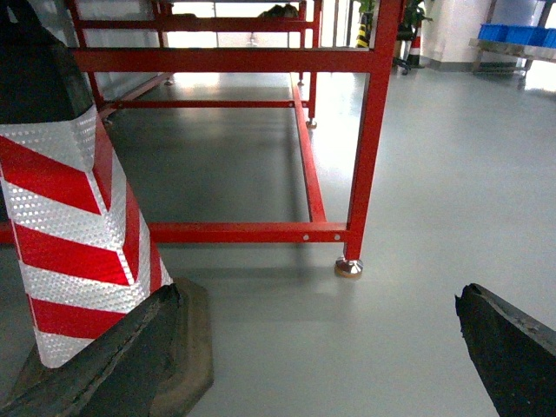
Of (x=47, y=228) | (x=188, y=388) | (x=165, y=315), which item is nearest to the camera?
(x=165, y=315)

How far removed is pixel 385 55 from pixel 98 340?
0.72m

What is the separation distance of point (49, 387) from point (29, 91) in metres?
0.50

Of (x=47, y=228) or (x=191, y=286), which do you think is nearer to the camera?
(x=47, y=228)

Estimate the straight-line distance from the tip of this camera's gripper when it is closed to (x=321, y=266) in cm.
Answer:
90.4

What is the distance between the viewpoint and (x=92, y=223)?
20.39 inches

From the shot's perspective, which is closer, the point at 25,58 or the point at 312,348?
the point at 25,58

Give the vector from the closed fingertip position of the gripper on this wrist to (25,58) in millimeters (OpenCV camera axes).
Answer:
(-320, -214, 322)

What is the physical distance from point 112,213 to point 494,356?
1.804 ft

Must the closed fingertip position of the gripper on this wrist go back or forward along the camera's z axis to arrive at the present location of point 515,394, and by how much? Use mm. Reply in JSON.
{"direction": "back", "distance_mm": 21}

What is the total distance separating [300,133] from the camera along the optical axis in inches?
61.56

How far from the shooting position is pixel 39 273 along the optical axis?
1.744 feet

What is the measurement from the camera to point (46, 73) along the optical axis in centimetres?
43.5

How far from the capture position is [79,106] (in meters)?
0.49

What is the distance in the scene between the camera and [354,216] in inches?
34.13

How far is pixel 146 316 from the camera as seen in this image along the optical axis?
0.08 m

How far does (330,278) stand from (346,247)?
0.316 feet

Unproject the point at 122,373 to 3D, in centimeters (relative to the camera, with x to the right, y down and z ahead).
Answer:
(-3.2, 3.2, 7.0)

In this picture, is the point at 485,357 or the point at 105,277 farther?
the point at 105,277

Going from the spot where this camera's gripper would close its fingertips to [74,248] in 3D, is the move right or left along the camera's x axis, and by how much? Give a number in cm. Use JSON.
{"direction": "left", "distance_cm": 32.3}

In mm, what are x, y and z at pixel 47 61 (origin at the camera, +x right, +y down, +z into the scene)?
(-292, -193, 434)

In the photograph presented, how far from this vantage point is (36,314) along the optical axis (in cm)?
55.9

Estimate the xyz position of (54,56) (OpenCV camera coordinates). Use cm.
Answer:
(-28.7, -20.3, 43.9)

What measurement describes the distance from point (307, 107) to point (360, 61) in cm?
145.0

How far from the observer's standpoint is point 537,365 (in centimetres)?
7.4

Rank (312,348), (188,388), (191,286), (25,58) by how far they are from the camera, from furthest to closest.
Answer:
(191,286)
(312,348)
(188,388)
(25,58)
